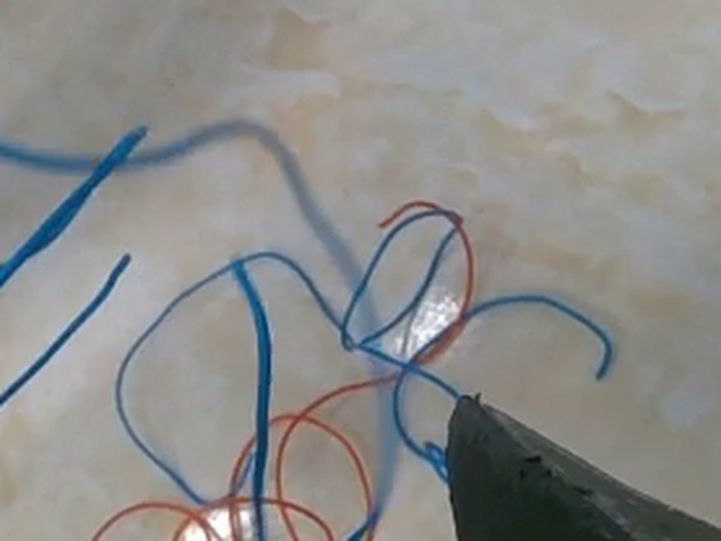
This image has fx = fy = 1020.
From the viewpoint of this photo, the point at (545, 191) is 36.8 centimeters away.
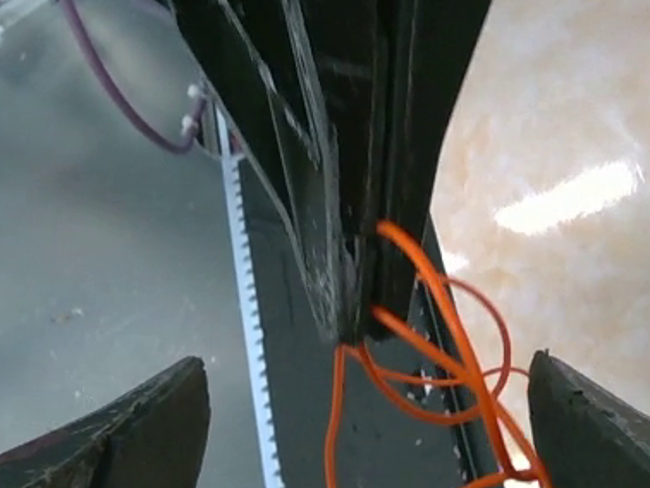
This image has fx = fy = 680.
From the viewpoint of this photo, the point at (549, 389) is 12.9 centimeters away.
